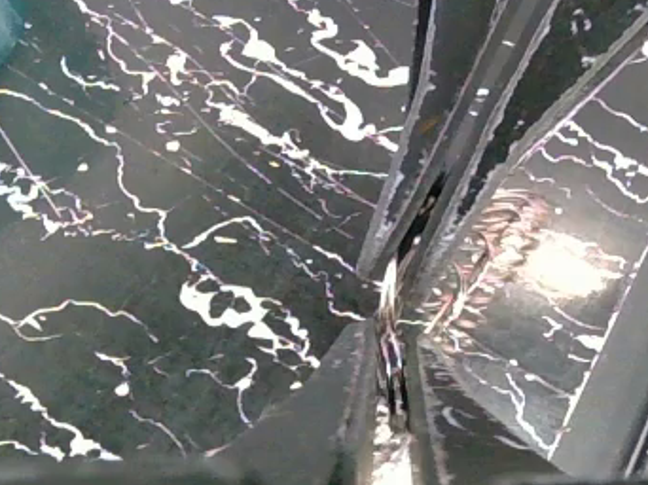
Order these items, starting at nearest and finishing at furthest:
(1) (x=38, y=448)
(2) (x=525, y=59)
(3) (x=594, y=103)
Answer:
(2) (x=525, y=59) → (1) (x=38, y=448) → (3) (x=594, y=103)

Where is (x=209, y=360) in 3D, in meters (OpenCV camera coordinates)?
(-0.056, 0.059, 0.372)

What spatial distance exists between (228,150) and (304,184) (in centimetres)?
4.7

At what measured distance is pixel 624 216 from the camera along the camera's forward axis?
0.405 metres

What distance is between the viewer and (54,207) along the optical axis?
40.6 cm

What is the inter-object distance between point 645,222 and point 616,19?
13.24 inches

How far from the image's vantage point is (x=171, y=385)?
36.7 cm

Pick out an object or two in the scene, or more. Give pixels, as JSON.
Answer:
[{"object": "thin metal keyring", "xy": [389, 336]}]

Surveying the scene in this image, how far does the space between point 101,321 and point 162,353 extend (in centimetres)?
3.5

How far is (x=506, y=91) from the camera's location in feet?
0.358

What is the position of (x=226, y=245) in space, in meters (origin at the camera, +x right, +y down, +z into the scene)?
(-0.050, 0.002, 0.397)

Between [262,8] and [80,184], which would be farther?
[262,8]

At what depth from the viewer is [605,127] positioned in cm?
42.8

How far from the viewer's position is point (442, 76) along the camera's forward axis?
0.369 feet

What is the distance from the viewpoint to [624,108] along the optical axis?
17.06 inches

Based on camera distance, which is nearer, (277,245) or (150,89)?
(277,245)

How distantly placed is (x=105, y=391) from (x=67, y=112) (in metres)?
0.161

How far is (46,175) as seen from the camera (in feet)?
1.355
